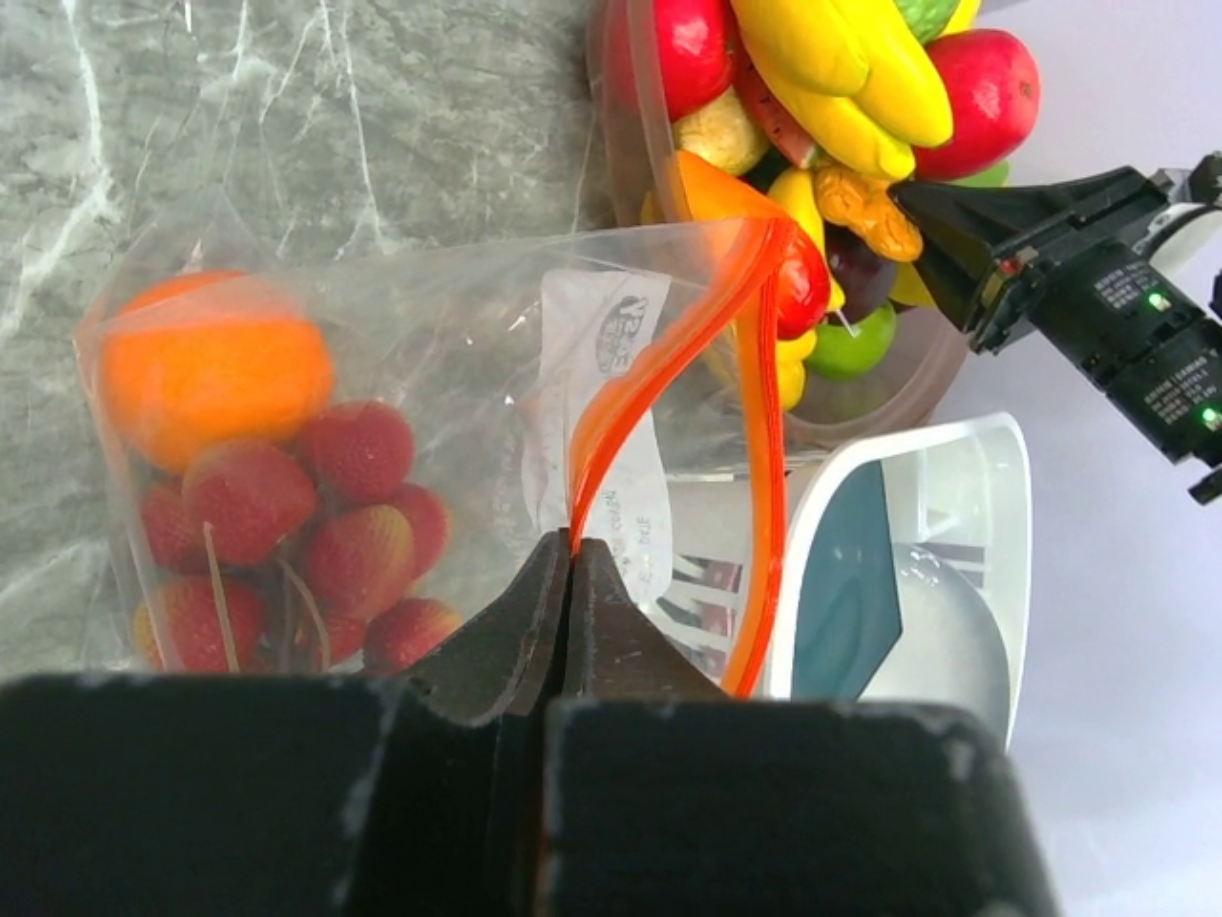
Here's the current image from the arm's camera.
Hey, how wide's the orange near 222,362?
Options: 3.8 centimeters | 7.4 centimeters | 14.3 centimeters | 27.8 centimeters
7.4 centimeters
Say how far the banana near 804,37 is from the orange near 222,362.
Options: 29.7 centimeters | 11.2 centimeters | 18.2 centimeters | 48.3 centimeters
29.7 centimeters
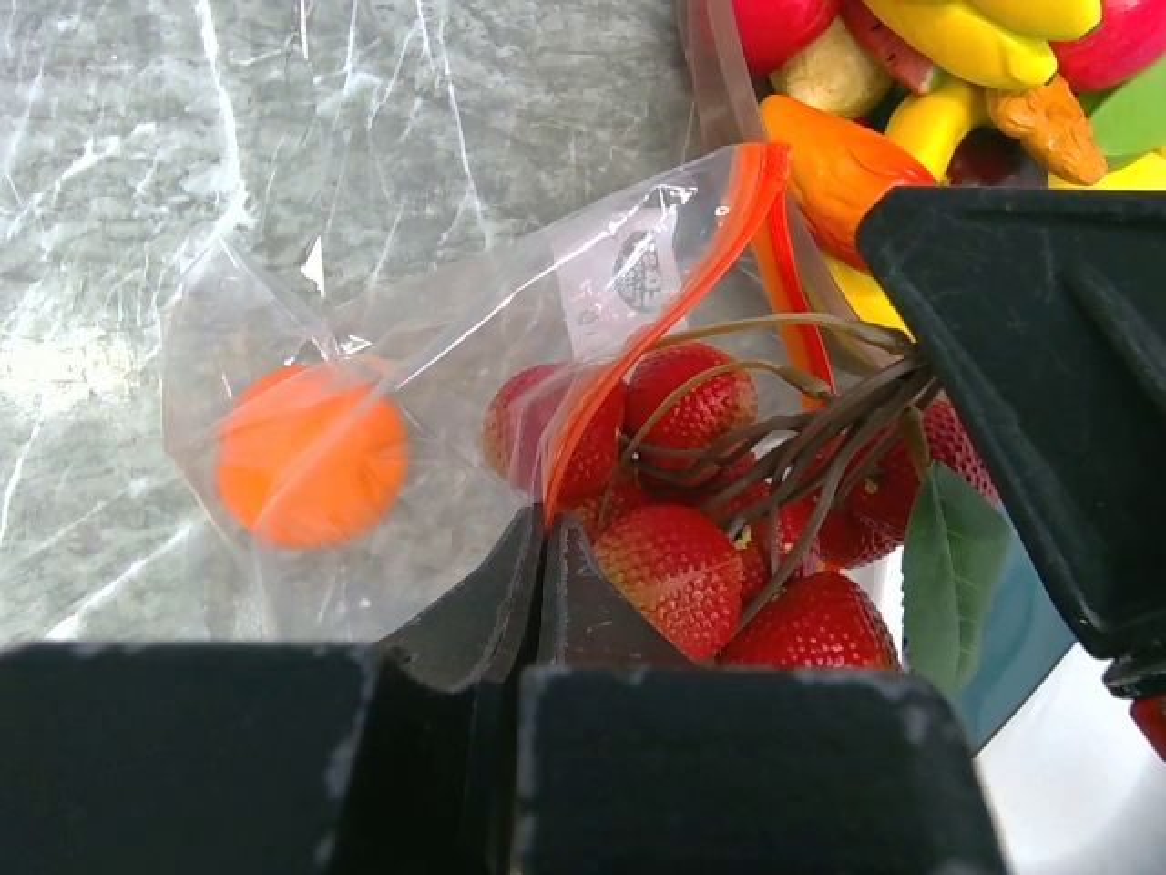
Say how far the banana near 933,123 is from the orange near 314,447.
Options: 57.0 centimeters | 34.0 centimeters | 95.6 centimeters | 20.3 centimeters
34.0 centimeters
